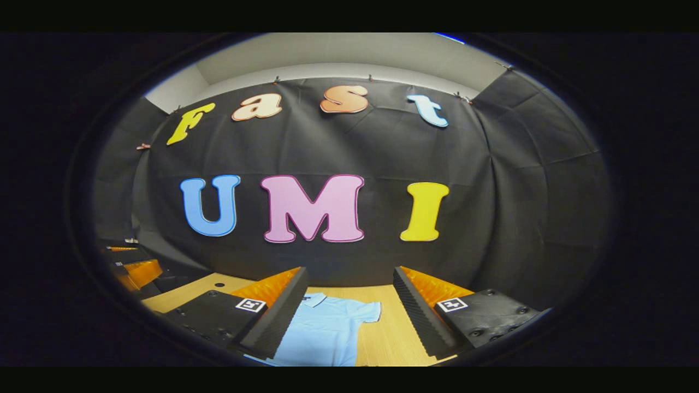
Please tell me the depth of the spot at pixel (231, 137) as seen from the camera. Answer: around 48.1 centimetres
Need depth of the spot at pixel (391, 174) from the camera. Answer: around 58.2 centimetres
how far away is the spot at pixel (327, 243) from the camera in this shot Answer: around 60.6 centimetres
The spot at pixel (429, 305) from the spot at pixel (274, 168), distance? Answer: around 60.8 centimetres
Determine whether the spot at pixel (422, 202) is positioned at a distance of less than 30 centimetres from the camera. True or false? Answer: false
Need the closer of the spot at pixel (274, 168) and the spot at pixel (429, 305) to the camera. Answer: the spot at pixel (429, 305)
Give the depth of the spot at pixel (327, 260) relative to the camera. Answer: around 62.3 centimetres
